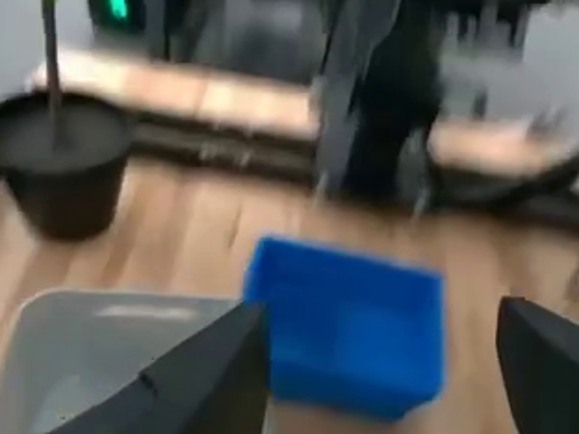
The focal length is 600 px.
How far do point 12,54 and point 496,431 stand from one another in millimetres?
2239

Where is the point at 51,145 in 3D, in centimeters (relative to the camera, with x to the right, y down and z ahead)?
(-19.3, -5.8, 50.7)

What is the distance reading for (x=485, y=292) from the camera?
0.578 m

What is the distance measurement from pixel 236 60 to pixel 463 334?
1812 millimetres

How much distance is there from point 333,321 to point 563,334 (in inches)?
15.98

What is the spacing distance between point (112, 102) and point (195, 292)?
7.32 inches

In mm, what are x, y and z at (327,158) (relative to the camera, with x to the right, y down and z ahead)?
(43, -64, 657)

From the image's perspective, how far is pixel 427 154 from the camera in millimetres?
648

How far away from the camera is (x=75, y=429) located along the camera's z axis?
0.204 ft

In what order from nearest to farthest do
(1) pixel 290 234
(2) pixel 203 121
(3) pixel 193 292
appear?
(3) pixel 193 292
(1) pixel 290 234
(2) pixel 203 121

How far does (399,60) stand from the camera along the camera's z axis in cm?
56.0

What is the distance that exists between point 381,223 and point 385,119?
109mm

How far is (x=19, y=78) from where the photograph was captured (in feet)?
7.014

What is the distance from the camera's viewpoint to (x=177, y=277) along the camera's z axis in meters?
0.543

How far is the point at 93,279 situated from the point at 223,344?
47.3 cm

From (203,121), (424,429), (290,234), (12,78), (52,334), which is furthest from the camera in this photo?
(12,78)

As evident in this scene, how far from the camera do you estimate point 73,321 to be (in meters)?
0.394

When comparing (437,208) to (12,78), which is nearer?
(437,208)

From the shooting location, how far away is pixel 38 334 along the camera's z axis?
0.385 m

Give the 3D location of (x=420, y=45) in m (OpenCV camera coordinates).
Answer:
(0.122, -0.159, 0.551)

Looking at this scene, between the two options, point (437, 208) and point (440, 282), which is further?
point (437, 208)

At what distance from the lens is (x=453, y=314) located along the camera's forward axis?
1.808 ft
